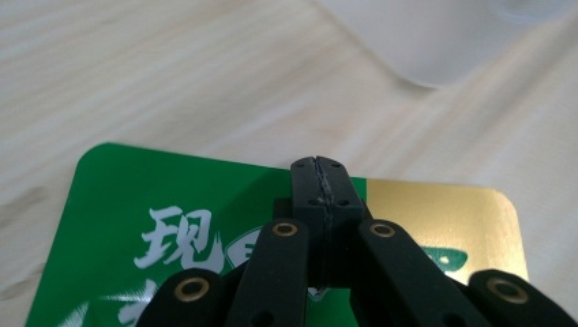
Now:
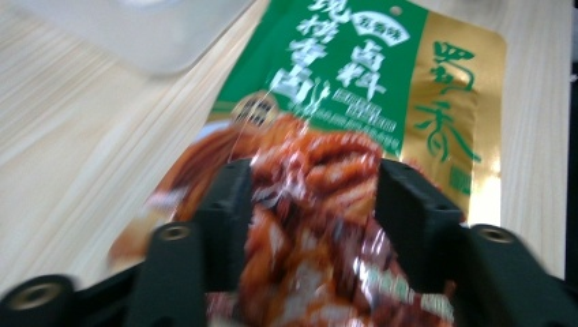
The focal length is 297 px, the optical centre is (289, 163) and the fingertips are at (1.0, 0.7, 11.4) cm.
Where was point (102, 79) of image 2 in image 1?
[345, 68]
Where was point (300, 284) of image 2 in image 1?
out of view
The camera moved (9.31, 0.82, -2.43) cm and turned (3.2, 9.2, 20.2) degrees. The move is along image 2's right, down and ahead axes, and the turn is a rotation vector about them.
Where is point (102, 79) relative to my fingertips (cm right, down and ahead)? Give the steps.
Match in image 1: (345, 68)
Lens distortion: small
With the camera's turn undone = (345, 68) rotated by (-3.2, -9.2, -20.2) degrees = (265, 82)
Shift in x = 265 - 102 = 163 px
Pixels from centre = 265 - 289 = -24 px
Depth = (focal length * move right - pixels from centre * move ahead) / shift = (297 * 9.31 - (-24) * (-2.43)) / 163 = (2765.07 - 58.32) / 163 = 2706.75 / 163 = 16.6 cm
Right of the camera = (x - centre x) * depth / focal length = (102 - 289) * 16.6 / 297 = -10.5 cm
Down from the camera = (y - centre y) * depth / focal length = (79 - 163) * 16.6 / 297 = -4.7 cm
From the fingertips = (right, down, depth) - fingertips = (-10.5, -4.7, 16.6) - (1.0, 0.7, 11.4) = (-11.5, -5.4, 5.2) cm
Between the fingers? no
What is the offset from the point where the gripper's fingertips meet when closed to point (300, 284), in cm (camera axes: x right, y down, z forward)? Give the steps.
Match in image 1: out of view, so can't triangulate
Estimated depth ~ 12.2 cm
Right of the camera = (x - centre x) * depth / focal length = (300 - 289) * 12.2 / 297 = 0.5 cm
Down from the camera = (y - centre y) * depth / focal length = (284 - 163) * 12.2 / 297 = 5.0 cm
From the fingertips = (right, down, depth) - fingertips = (0.5, 5.0, 12.2) - (1.0, 0.7, 11.4) = (-0.5, 4.3, 0.8) cm
Between the fingers? no
